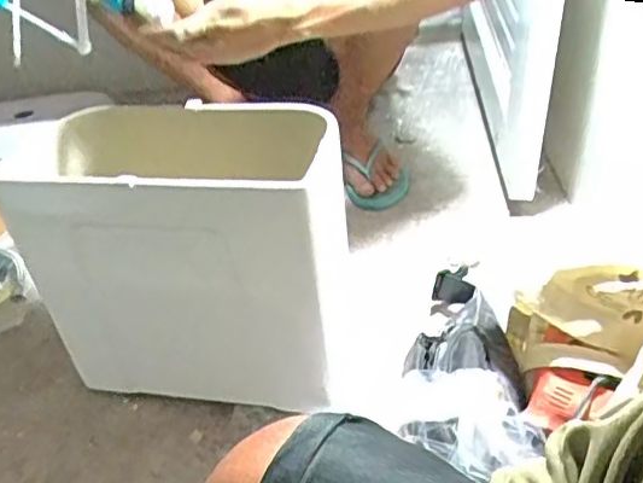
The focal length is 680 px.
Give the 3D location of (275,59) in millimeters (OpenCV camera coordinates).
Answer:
(-75, -298, 1112)

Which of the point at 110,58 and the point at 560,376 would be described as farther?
the point at 110,58

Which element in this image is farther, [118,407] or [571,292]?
[118,407]

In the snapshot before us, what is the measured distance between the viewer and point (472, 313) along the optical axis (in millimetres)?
807

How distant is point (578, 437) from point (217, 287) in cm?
43.1

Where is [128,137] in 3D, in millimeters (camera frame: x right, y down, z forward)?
(-224, -121, 793)

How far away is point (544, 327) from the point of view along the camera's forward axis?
0.739m

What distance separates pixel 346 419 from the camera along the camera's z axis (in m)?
0.426

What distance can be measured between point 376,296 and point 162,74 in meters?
0.625

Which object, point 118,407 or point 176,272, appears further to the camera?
point 118,407

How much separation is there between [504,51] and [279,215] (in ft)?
2.137

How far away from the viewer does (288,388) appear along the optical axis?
0.752 meters

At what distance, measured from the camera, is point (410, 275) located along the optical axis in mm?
999

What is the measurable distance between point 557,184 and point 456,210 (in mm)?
203

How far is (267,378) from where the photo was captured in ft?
2.465

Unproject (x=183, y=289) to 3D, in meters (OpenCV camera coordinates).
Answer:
(-0.141, 0.049, 0.697)

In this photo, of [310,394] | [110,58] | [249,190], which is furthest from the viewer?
[110,58]

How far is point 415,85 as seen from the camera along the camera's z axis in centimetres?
138.0

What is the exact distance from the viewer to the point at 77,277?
28.39 inches

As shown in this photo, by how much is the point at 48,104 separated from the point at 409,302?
86.4 cm

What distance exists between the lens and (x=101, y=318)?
751 mm

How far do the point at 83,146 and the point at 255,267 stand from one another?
0.966ft

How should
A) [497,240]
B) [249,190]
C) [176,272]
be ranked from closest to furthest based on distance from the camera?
[249,190] < [176,272] < [497,240]
